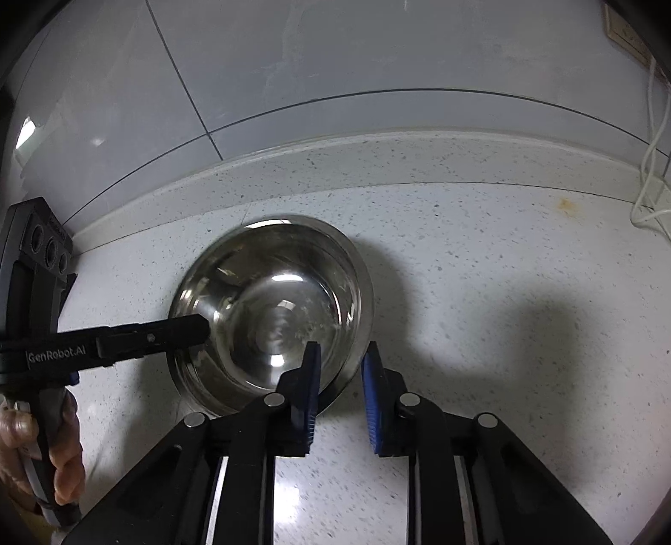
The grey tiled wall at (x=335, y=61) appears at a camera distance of eighteen centimetres.
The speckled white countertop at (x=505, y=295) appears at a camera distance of fifteen centimetres.
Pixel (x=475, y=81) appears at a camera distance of seventeen centimetres.
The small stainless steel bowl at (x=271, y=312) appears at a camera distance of seventeen centimetres.
